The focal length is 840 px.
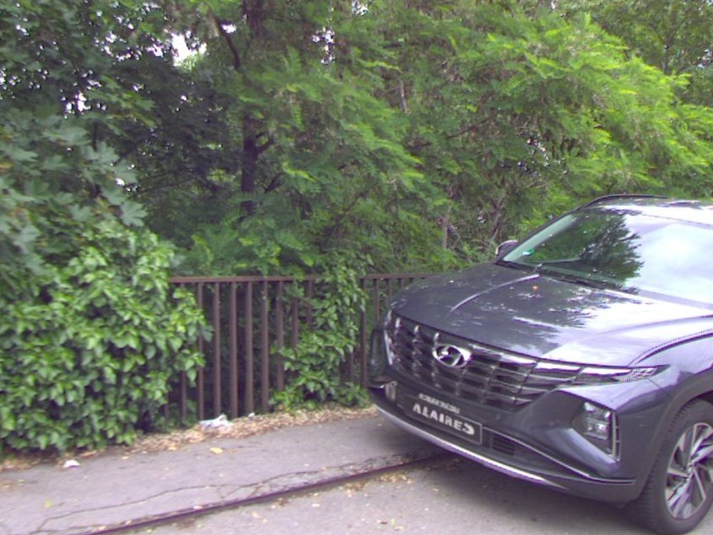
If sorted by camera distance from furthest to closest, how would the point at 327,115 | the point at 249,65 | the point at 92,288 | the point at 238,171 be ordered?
the point at 238,171
the point at 249,65
the point at 327,115
the point at 92,288

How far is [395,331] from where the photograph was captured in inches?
200

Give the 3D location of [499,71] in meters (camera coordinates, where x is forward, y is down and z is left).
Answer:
(7.42, -1.59, -1.16)

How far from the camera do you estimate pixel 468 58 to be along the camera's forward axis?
6.68 meters

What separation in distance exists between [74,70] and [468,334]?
4521 mm

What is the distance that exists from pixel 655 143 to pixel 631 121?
443 millimetres

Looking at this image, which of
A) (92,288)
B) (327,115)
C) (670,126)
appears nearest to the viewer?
(92,288)

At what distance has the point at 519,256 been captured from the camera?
6.18 metres

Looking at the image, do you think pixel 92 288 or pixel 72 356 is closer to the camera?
pixel 72 356

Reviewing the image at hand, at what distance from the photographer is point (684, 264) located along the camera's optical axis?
24.6 feet

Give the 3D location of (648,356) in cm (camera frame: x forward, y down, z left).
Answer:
(440, 41, -137)

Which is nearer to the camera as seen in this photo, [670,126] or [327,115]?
[327,115]

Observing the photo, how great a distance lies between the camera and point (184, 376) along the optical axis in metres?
7.88

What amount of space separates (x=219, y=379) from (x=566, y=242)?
3113 mm

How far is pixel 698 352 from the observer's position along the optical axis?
4.52 meters

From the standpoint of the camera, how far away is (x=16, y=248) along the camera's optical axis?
175 inches

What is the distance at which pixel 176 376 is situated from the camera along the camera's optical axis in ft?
31.6

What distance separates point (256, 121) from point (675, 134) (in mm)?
7194

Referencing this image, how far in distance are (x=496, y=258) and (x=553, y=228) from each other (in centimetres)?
52

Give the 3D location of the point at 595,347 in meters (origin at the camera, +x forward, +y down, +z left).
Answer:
(4.42, 0.37, -1.14)

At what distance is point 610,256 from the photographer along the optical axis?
6.88 metres

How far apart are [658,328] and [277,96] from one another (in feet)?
8.61

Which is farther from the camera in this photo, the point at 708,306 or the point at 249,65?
the point at 249,65
